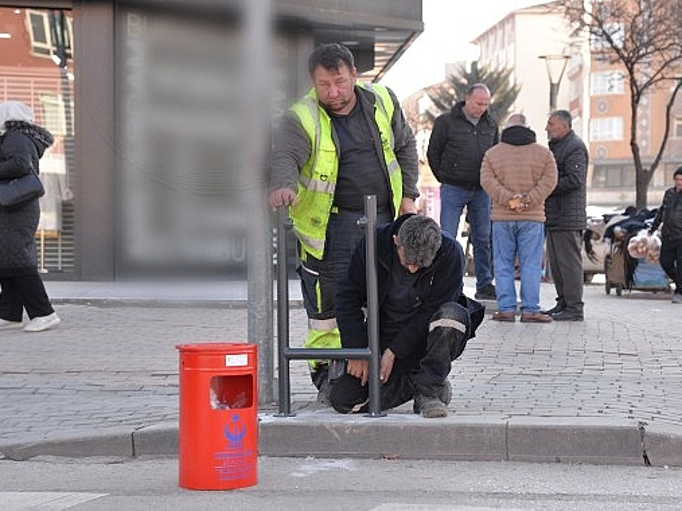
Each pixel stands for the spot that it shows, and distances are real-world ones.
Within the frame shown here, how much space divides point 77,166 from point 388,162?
527 cm

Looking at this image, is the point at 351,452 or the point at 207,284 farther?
the point at 351,452

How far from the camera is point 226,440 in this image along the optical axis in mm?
5524

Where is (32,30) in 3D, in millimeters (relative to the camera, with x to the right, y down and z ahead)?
(-1136, -831, 4950)

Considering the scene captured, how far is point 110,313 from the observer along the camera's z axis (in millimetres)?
12491

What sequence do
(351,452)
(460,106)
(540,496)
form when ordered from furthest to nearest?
(460,106) > (351,452) > (540,496)

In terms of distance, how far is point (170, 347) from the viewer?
10.2 m

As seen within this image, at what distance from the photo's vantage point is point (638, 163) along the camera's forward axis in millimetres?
32216

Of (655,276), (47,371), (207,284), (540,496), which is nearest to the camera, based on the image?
(207,284)

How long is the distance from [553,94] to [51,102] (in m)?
26.2

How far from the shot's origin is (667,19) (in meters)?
33.1

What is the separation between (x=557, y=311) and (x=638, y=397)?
5.44m

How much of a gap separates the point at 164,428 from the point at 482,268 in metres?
7.25

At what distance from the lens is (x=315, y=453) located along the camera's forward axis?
6481mm

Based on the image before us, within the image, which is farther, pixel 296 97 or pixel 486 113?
pixel 486 113

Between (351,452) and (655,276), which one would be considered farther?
(655,276)

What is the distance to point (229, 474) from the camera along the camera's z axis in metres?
5.55

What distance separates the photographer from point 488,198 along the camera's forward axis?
13.0 m

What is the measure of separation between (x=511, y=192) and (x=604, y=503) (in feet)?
22.1

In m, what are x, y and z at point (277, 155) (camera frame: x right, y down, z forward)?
(-0.22, -0.35, 4.65)

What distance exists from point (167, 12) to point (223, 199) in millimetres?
534

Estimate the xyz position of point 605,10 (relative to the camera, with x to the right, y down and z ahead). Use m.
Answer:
(6.76, -6.26, 33.88)

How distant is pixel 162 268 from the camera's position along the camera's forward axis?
3473mm
